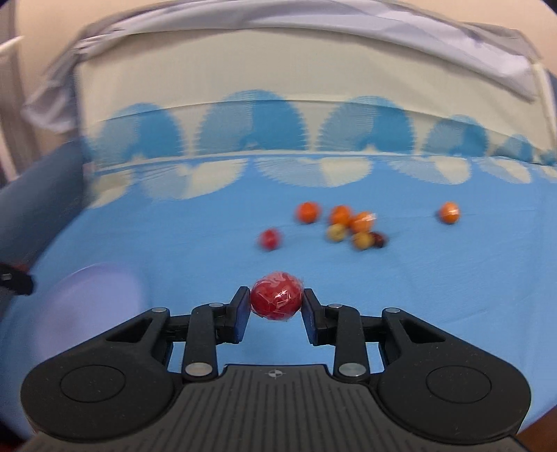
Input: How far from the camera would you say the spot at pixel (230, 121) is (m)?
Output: ~0.568m
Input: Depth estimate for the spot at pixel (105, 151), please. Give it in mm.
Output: ~554mm
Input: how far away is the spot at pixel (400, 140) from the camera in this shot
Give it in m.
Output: ~0.597m
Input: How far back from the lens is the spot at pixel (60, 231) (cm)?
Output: ~43.0cm
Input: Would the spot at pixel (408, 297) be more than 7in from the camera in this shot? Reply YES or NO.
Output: YES
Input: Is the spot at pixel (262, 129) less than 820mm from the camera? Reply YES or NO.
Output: YES
